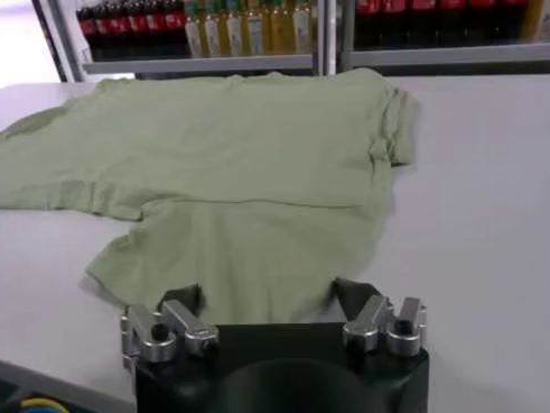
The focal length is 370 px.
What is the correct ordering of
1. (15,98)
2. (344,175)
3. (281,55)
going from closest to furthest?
(344,175), (15,98), (281,55)

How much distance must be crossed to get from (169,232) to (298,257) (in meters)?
0.096

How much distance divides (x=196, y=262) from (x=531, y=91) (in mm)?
498

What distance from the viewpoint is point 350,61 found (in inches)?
42.31

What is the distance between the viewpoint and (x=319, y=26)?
98.6cm

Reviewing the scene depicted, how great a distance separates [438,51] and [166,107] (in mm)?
799

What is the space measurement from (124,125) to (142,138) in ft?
0.234

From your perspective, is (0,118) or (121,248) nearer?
(121,248)

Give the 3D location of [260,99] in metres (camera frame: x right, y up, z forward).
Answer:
(-0.022, 0.160, 0.550)

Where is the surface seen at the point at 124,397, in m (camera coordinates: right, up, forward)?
(-0.073, -0.092, 0.173)

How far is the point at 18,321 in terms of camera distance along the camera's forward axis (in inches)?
8.67

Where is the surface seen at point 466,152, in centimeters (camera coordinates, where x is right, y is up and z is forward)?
(18.9, 5.4, 36.8)

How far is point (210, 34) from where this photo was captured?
1.178 meters

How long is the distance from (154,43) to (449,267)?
1.296 m

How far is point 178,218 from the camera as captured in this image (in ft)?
0.910

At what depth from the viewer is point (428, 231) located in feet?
0.880

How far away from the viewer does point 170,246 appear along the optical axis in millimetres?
255

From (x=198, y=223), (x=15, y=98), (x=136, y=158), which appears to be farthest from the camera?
(x=15, y=98)

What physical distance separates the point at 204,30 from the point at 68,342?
3.867ft

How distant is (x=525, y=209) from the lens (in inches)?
11.16

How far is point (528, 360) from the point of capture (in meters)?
0.181

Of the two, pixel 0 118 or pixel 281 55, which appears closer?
pixel 0 118

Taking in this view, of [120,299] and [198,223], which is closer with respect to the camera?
[120,299]
